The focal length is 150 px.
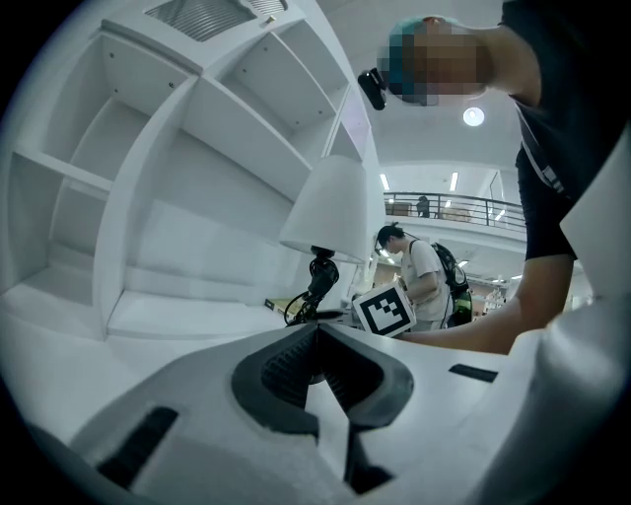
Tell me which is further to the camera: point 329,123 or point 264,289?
point 264,289

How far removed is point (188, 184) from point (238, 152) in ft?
0.597

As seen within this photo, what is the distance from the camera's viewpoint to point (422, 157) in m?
3.596

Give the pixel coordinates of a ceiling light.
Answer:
(473, 116)

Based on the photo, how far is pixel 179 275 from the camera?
36.1 cm

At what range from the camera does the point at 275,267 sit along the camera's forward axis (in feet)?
2.225

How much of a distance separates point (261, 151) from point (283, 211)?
0.318 metres

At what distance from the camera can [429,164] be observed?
3544 millimetres

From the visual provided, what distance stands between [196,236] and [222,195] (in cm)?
16.0

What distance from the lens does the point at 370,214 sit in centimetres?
157.8

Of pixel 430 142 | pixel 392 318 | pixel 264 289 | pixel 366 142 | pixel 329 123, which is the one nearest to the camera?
pixel 392 318

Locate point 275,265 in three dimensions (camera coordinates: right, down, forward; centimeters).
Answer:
(-19.2, 6.7, 67.7)

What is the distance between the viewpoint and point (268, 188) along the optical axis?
0.579m

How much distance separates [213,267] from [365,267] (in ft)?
4.655

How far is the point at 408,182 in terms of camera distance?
13.693ft

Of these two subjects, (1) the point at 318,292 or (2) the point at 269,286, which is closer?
(1) the point at 318,292

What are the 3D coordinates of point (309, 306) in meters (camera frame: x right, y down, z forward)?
(-0.013, 0.094, 0.248)

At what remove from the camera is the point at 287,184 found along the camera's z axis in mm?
538
